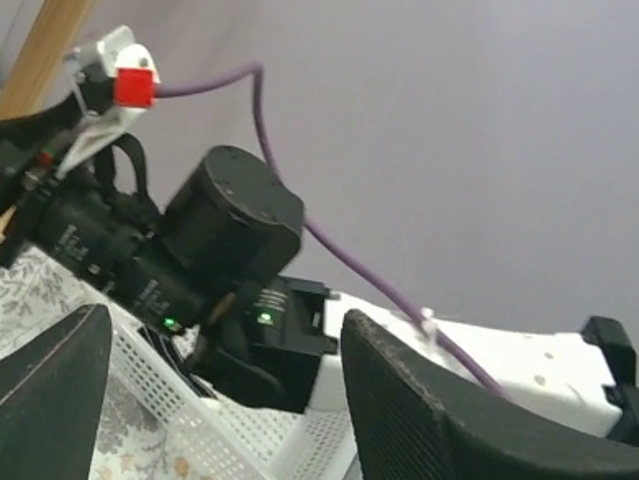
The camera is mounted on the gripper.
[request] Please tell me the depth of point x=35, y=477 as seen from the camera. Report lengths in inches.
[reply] Looks like 3.6 in.
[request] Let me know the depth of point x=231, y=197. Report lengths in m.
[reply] Approximately 0.325 m.
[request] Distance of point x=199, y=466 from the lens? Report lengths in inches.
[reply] 27.6 in.
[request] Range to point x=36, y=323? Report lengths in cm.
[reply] That's 67.6 cm.
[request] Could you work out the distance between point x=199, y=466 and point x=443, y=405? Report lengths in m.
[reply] Best guess: 0.670 m.
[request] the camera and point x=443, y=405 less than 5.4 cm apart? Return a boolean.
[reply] false
